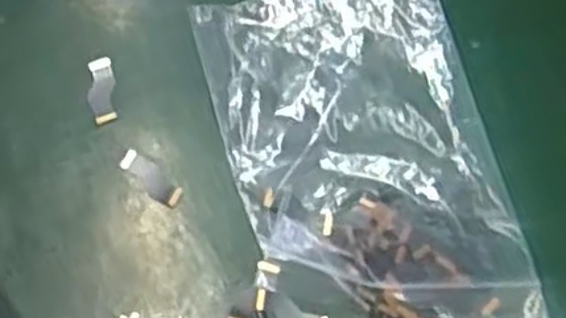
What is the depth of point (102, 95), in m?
0.334
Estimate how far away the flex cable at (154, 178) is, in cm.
32.3
